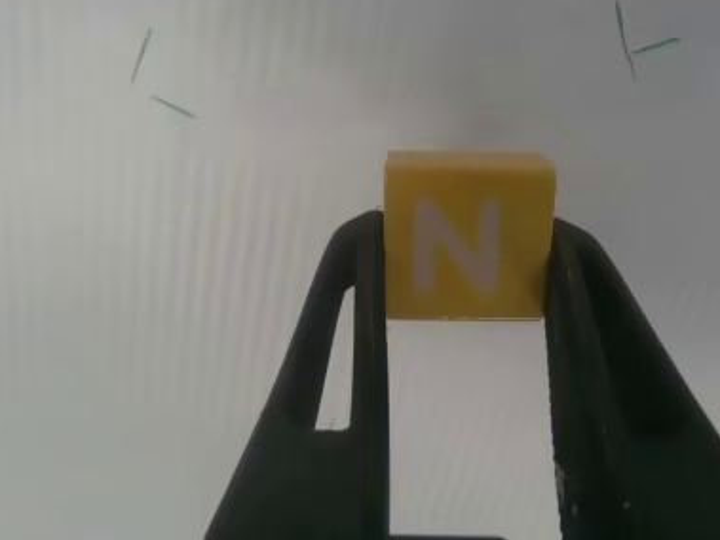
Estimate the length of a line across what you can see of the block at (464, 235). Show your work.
Actual size ~ 2.9 cm
Opposite edges: (384, 235), (549, 235)
Size in the image = 549 - 384 = 165 px
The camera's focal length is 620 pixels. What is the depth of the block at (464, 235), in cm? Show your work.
Depth = focal length * actual size / size in the image = 620 * 2.9 / 165 = 10.9 cm
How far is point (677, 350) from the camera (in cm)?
17.8
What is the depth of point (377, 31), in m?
0.140
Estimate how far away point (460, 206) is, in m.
0.106
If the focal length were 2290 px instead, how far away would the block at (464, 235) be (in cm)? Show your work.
Depth = focal length * actual size / size in the image = 2290 * 2.9 / 165 = 40.2 cm
